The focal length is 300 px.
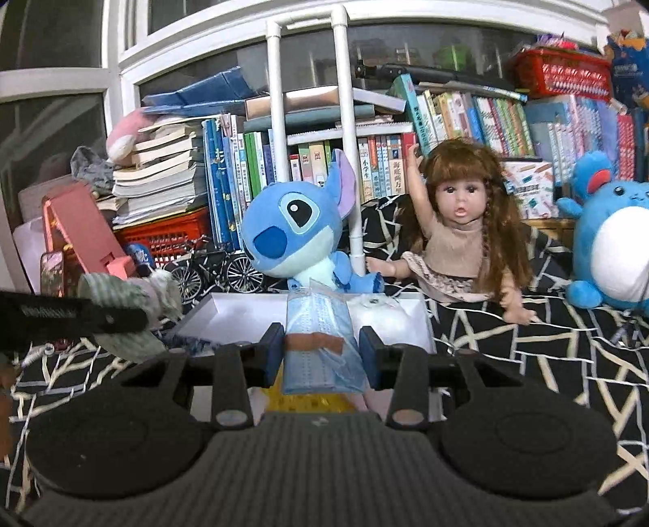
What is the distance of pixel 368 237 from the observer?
48.5 centimetres

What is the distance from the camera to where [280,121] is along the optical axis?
44.0 centimetres

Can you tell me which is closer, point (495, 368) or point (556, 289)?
point (495, 368)

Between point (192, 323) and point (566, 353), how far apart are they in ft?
1.557

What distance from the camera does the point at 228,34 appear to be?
55.7 centimetres

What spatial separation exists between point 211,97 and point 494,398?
0.677m

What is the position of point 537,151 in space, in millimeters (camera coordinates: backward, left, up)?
(-421, -394, 197)

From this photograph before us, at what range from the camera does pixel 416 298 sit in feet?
1.202

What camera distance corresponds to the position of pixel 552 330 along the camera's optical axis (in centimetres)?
29.2

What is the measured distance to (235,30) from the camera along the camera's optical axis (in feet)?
1.807

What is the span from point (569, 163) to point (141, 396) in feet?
2.003

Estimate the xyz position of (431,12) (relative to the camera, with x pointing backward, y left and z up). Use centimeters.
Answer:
(-46.0, -24.1, 53.8)

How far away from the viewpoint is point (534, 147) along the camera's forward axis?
0.427 m

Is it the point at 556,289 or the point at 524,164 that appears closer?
the point at 556,289

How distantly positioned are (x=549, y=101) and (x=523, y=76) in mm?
89

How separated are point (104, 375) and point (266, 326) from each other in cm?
23.8

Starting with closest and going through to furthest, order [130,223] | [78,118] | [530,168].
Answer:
[530,168] → [130,223] → [78,118]

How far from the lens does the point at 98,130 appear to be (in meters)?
0.624

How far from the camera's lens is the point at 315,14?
1.208ft

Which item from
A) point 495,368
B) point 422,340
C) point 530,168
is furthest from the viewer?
point 530,168

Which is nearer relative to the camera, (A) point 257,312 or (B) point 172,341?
(B) point 172,341

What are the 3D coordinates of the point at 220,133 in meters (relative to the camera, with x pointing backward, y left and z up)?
(-0.448, 0.166, 0.209)

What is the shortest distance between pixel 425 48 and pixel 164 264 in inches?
30.66
